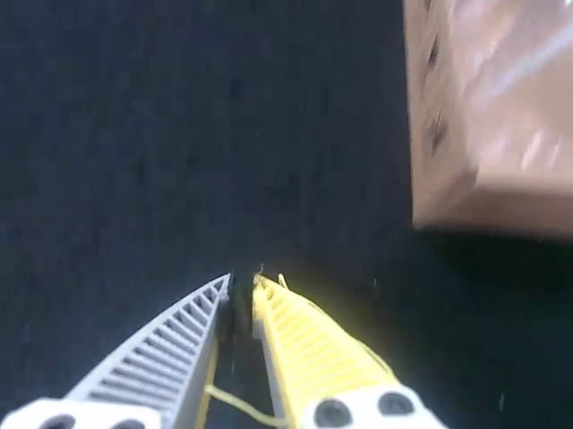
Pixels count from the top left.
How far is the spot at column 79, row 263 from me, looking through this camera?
161 mm

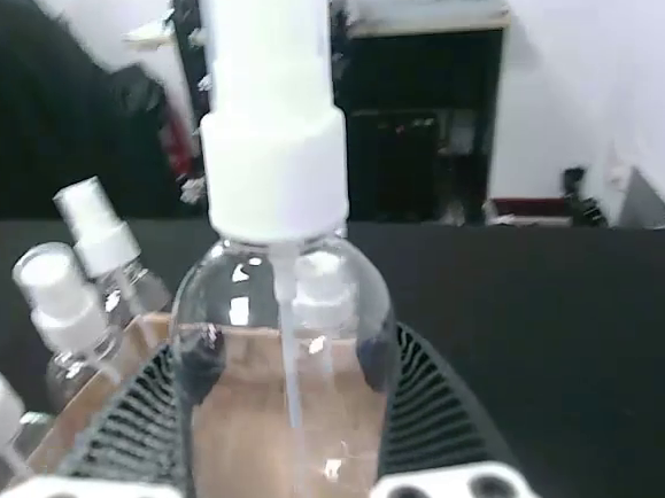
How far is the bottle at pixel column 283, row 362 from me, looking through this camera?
96 mm

